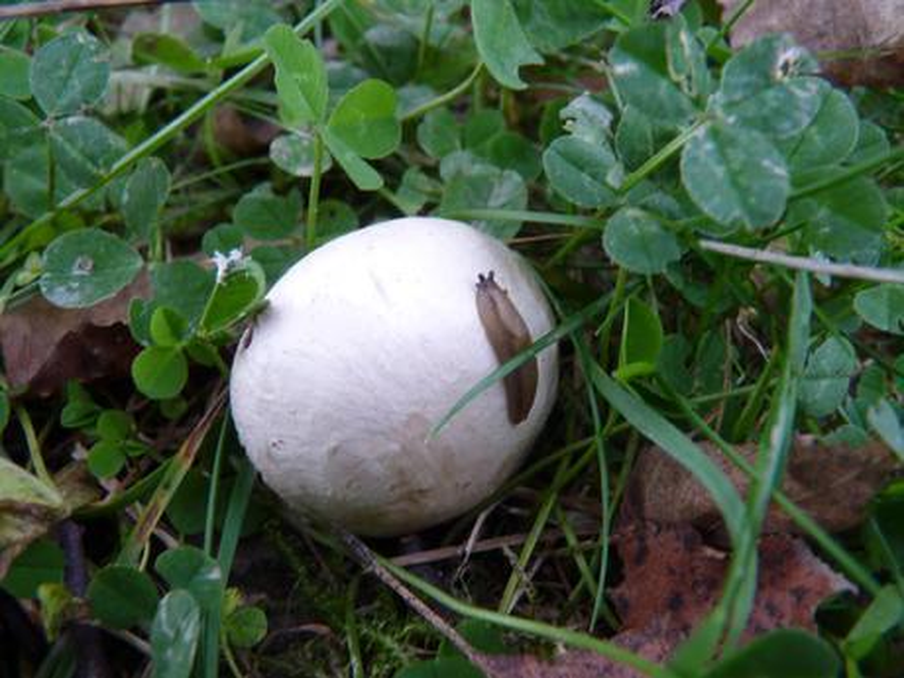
- how far apart the curled dry leaf @ (688, 596) and the dry brown leaf @ (804, 484)
Use millimetres.
= 24
- What gripper opening do I need for the white puffball mushroom @ (388, 376) (millimetres)?
= 52
